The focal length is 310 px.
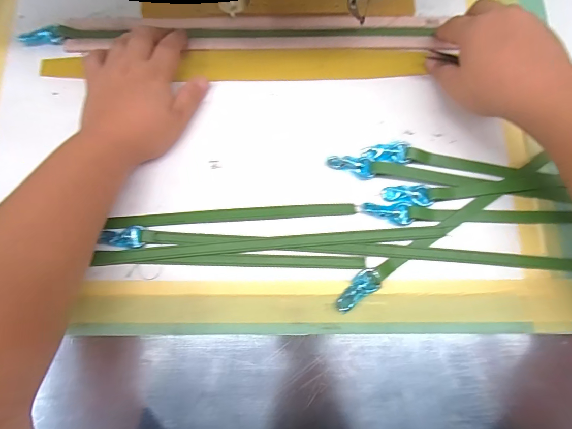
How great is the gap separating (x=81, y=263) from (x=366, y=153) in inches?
11.52

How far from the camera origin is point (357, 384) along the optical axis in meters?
0.300

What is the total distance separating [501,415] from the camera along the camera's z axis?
0.292 metres

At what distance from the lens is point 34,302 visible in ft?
0.762

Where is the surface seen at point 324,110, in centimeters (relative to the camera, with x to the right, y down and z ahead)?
(4.3, -11.7, 35.1)

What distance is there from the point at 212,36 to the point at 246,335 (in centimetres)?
33.3

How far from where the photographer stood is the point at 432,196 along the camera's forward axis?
0.324 metres

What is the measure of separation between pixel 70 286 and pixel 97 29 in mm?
299

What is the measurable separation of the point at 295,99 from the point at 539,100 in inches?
8.79

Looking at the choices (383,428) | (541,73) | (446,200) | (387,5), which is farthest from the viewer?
(387,5)

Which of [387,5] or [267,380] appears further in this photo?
[387,5]

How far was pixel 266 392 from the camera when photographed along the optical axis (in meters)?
0.298

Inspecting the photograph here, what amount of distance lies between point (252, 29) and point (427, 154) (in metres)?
0.246

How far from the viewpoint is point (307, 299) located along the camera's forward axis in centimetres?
31.3

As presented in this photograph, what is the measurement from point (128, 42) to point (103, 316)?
0.277 metres

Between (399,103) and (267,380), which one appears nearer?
(267,380)

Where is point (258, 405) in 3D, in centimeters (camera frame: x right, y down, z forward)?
(-2.6, 17.9, 29.5)

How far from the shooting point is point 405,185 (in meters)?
0.328

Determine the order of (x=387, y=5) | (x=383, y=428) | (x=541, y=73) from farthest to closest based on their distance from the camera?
1. (x=387, y=5)
2. (x=383, y=428)
3. (x=541, y=73)

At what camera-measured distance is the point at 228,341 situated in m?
0.305

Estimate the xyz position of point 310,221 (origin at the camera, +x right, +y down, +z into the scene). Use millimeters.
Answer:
(25, 8, 330)

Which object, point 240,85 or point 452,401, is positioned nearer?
point 452,401

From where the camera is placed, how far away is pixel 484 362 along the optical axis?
0.299m
